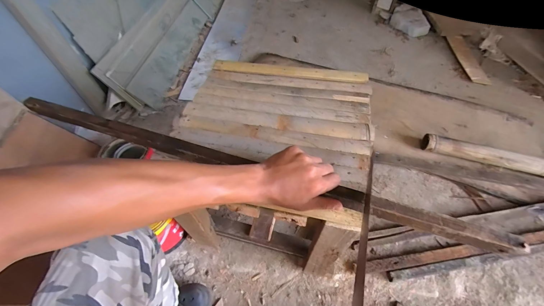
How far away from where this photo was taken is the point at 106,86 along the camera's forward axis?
97.9cm

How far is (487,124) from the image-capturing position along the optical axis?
0.97 meters

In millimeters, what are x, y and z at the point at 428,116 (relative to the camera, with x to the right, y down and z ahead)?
(656, -154, 1018)

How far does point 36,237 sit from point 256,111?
396 millimetres

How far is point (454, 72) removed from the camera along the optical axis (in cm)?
120.7

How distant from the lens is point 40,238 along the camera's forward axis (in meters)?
0.18

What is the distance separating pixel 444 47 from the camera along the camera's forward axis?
1346 mm

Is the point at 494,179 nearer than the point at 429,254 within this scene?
No

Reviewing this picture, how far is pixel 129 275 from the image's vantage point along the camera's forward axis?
317mm

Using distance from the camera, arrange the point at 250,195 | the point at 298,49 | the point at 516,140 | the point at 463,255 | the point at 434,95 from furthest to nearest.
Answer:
1. the point at 298,49
2. the point at 434,95
3. the point at 516,140
4. the point at 463,255
5. the point at 250,195

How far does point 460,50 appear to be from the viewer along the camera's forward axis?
132.8 centimetres

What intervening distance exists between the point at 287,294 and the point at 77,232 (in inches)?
24.83

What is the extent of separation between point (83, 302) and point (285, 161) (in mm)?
299

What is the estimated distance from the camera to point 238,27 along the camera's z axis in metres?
1.54

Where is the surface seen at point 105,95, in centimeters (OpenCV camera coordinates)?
(-68.7, -23.6, 100.2)

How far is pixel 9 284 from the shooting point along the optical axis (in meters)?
0.51

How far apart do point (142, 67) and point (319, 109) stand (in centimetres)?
90.4

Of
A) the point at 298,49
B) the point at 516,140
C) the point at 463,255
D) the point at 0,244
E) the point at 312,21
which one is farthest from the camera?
the point at 312,21

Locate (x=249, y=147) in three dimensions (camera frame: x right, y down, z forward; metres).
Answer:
(-0.042, -0.011, 0.457)

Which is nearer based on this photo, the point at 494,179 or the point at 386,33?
the point at 494,179

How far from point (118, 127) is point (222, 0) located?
173.8cm

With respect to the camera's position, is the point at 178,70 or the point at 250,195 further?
the point at 178,70

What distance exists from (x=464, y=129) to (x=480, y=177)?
22.9 cm
